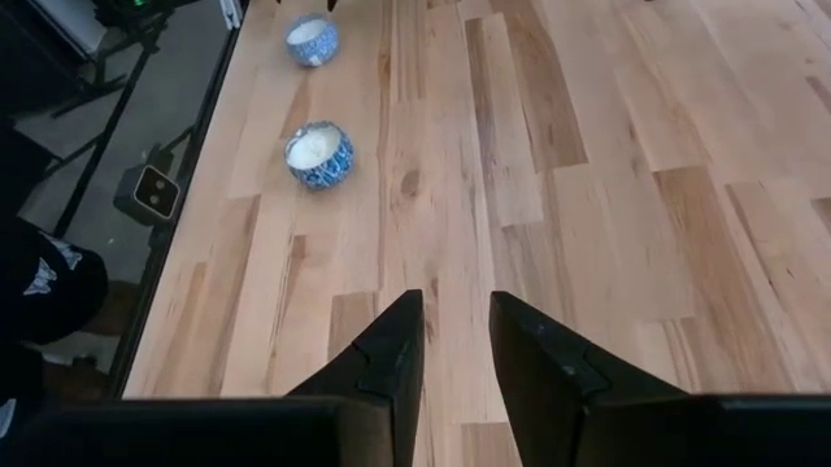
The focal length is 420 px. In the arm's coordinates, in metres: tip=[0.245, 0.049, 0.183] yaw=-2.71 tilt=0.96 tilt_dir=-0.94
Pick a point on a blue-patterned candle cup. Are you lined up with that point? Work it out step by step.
Blue-patterned candle cup: at (318, 147)
Spot straight below the gripper: (524, 423)
Error right in the image ≈ -0.152 m
Error up in the image ≈ 0.234 m
Image right, in the arm's axes = (cos(yaw), sin(yaw)) = (cos(-2.71), sin(-2.71)) = (-0.908, -0.418)
Image up, in the arm's axes = (-sin(yaw), cos(yaw)) = (0.418, -0.908)
Move = error right · image right + error up · image up = -0.152 · (-0.908, -0.418) + 0.234 · (0.418, -0.908) = (0.236, -0.149) m
New position = tip + move = (0.245, 0.049) + (0.236, -0.149) = (0.481, -0.100) m
Length of the move = √(0.236² + (-0.149)²) = 0.279 m
Lined up (within 0.02 m)? 0.279 ≥ 0.02, so no
